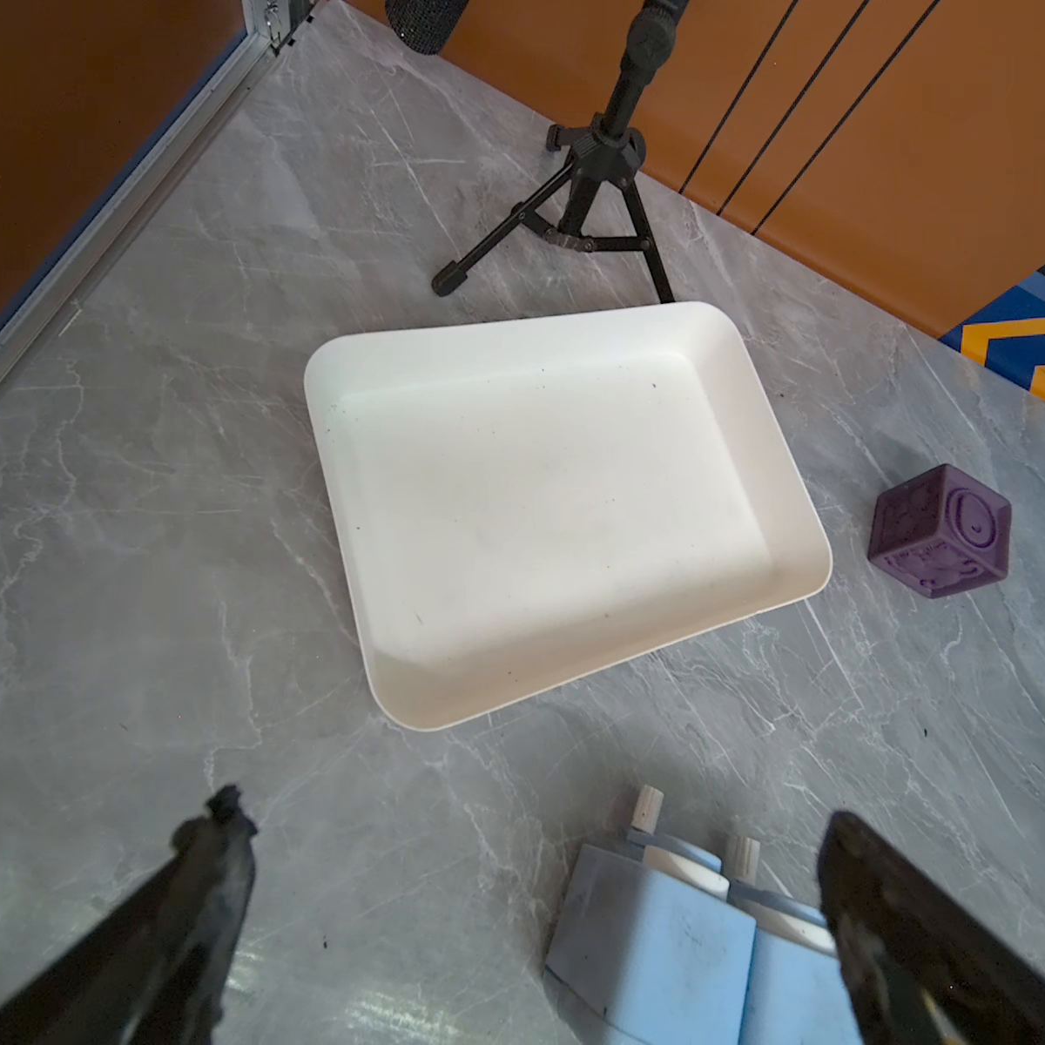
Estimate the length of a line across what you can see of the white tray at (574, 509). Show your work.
Real size ~ 19.3 cm
Opposite edges: (495, 323), (616, 662)
Apparent size = sqrt((616 - 495)**2 + (662 - 323)**2) = 360 px
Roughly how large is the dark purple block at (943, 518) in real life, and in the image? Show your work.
Real size ~ 8.6 cm
Opposite edges: (932, 597), (952, 466)
Apparent size = sqrt((952 - 932)**2 + (597 - 466)**2) = 133 px
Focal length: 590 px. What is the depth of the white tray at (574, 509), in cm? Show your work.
Distance from the camera = focal length * real size / apparent size = 590 * 19.3 / 360 = 31.6 cm
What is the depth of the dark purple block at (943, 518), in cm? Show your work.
Distance from the camera = focal length * real size / apparent size = 590 * 8.6 / 133 = 38.2 cm
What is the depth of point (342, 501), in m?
0.31
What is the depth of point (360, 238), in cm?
37.1
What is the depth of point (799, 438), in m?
0.43
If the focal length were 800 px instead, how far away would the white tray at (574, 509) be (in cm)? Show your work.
Distance from the camera = focal length * real size / apparent size = 800 * 19.3 / 360 = 42.9 cm
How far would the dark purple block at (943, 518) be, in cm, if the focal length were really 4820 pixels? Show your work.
Distance from the camera = focal length * real size / apparent size = 4820 * 8.6 / 133 = 311.7 cm
